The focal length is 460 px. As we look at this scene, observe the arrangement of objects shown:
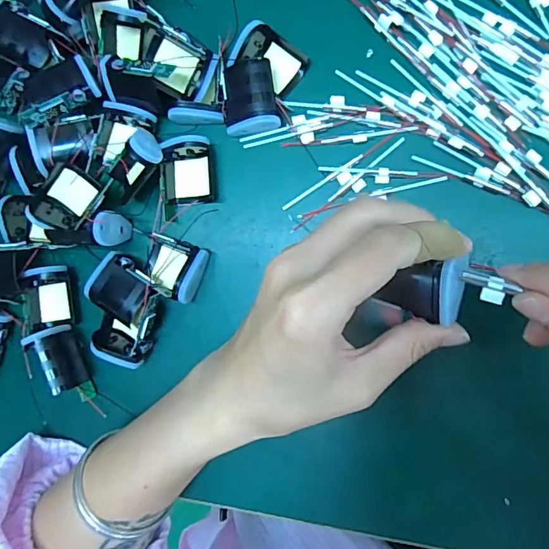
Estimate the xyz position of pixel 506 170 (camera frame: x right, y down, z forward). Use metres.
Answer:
(0.136, -0.061, 0.264)

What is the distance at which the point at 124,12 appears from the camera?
281mm

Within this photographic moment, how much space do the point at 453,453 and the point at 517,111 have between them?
20.5cm

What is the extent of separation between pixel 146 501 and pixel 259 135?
8.67 inches

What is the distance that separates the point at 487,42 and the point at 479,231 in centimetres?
11.3

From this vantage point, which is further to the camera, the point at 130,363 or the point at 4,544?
the point at 130,363

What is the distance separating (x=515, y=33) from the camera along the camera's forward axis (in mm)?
264

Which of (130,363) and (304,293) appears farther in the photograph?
(130,363)

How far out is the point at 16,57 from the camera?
0.997 feet

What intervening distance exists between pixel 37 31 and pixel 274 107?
0.576 ft

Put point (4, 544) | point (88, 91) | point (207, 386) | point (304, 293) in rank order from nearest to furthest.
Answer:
1. point (304, 293)
2. point (207, 386)
3. point (4, 544)
4. point (88, 91)

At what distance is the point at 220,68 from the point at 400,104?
4.63 inches

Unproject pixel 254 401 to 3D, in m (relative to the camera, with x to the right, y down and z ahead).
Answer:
(-0.008, 0.053, 0.202)

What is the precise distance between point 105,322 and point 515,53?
0.30 m

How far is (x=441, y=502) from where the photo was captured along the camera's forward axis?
10.92 inches

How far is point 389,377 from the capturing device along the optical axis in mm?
199

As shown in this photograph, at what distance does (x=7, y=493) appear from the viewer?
0.29 metres

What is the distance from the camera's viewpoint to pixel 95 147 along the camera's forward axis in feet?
1.00

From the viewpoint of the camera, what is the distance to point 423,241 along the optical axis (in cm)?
16.6

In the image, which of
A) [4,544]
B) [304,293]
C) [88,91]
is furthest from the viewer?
[88,91]

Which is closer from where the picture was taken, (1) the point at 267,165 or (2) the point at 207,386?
(2) the point at 207,386

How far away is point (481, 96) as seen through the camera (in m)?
0.27

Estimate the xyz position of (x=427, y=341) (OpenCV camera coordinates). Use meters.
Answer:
(0.066, 0.028, 0.200)
